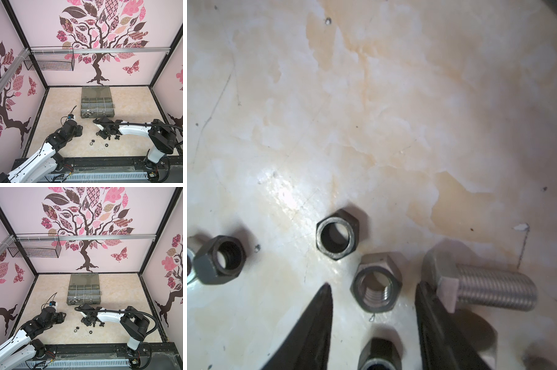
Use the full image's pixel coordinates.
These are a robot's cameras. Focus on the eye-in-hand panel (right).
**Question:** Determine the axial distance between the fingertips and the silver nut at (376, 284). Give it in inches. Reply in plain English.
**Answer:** The approach depth from the fingertips to the silver nut at (376, 284) is about 0.5 inches.

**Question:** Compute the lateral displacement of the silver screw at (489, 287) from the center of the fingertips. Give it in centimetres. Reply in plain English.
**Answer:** The lateral offset of the silver screw at (489, 287) from the gripper fingertips is 5.4 centimetres to the right.

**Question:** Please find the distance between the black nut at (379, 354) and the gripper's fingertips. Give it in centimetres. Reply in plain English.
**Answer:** The Euclidean distance from the gripper fingertips to the black nut at (379, 354) is 3.7 centimetres.

